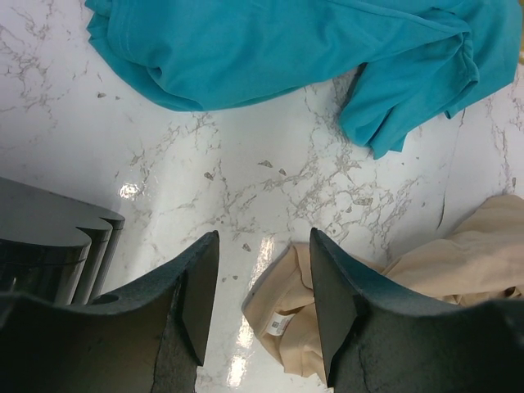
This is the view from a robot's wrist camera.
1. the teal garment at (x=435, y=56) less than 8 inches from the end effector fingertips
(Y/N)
N.
